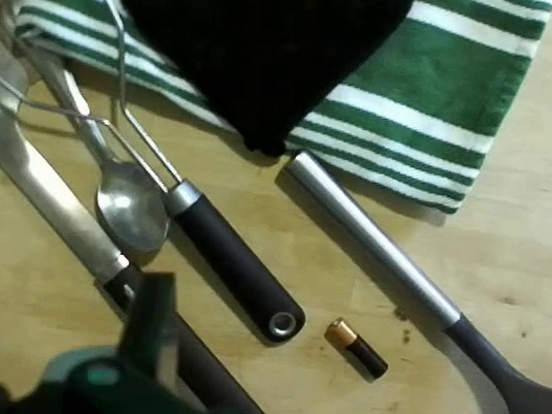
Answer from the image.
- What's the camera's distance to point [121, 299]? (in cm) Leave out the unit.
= 51.1
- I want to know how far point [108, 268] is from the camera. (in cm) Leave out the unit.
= 50.9
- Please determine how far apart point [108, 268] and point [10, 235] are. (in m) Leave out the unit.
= 0.072
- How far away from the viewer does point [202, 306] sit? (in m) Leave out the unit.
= 0.525
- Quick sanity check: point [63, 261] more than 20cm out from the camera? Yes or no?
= yes
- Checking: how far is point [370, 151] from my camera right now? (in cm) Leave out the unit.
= 50.9
